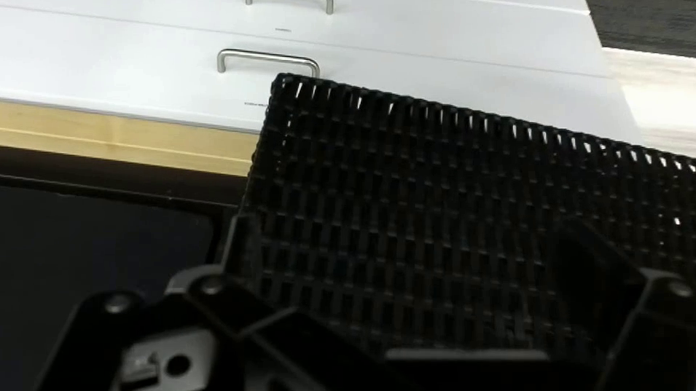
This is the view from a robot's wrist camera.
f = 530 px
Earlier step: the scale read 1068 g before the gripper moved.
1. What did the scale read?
The scale read 1068 g.
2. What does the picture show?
A robot gripper is close to a black woven object, with white drawer fronts with metal handles behind it.
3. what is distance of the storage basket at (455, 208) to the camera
Roughly 34.8 cm from the viewpoint.
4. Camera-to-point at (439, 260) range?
It's about 32.2 cm away.
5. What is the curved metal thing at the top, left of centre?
It is a silver handle on a white drawer front.
